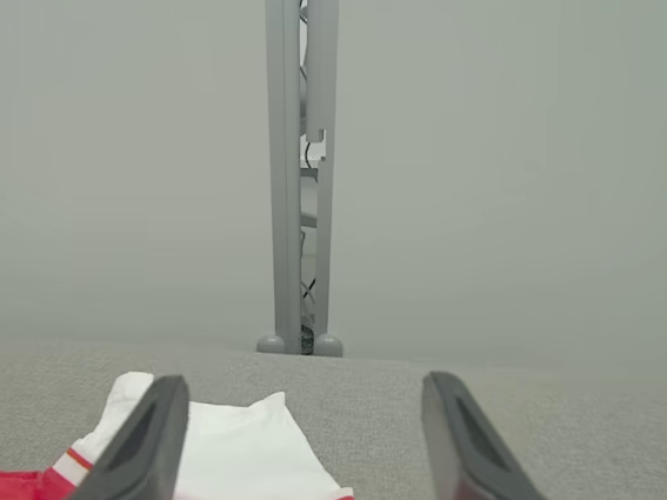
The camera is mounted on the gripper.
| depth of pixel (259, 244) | 70cm |
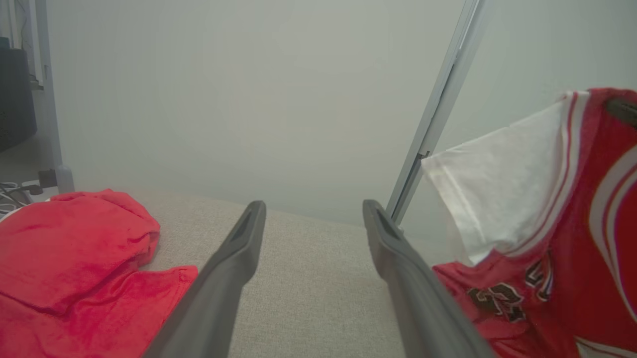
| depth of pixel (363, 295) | 29cm |
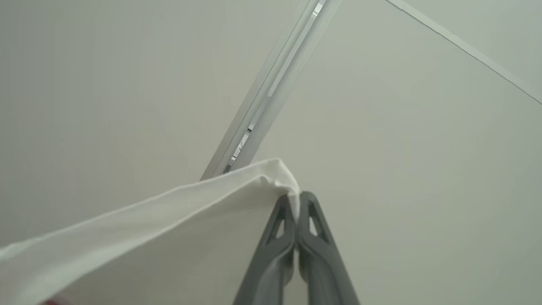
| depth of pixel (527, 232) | 55cm |
